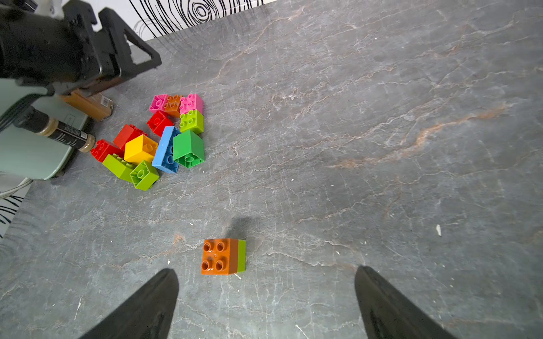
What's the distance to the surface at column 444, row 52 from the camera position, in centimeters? Approx. 23 centimeters.
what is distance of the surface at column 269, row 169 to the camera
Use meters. Approx. 0.25 meters.
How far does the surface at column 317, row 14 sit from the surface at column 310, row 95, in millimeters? Approx. 158 millimeters.
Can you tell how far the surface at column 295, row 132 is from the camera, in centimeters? Approx. 26 centimeters.
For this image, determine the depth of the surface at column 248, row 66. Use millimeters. Approx. 336 millimeters.
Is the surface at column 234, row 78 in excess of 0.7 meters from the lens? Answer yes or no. No.
